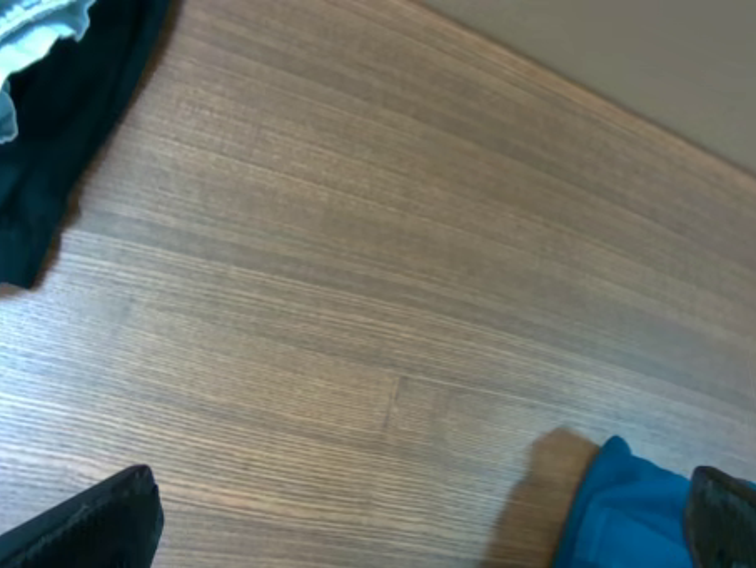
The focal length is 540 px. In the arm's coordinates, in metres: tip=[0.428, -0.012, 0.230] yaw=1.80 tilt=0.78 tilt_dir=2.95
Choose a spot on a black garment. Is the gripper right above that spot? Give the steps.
Black garment: pixel (9, 186)
Going straight down, the gripper lands at: (270, 451)
Error right in the image ≈ -0.139 m
Error up in the image ≈ 0.128 m
Image right, in the arm's axes = (cos(yaw), sin(yaw)) = (cos(1.80), sin(1.80)) = (-0.227, 0.974)
Image up, in the arm's axes = (-sin(yaw), cos(yaw)) = (-0.974, -0.227)
Move = error right × image right + error up × image up = -0.139 × (-0.227, 0.974) + 0.128 × (-0.974, -0.227) = (-0.093, -0.164) m
New position = tip + move = (0.428, -0.012) + (-0.093, -0.164) = (0.335, -0.176) m
Distance to move = √((-0.093)² + (-0.164)²) = 0.189 m
Lined up (within 0.02 m)? 0.189 ≥ 0.02, so no
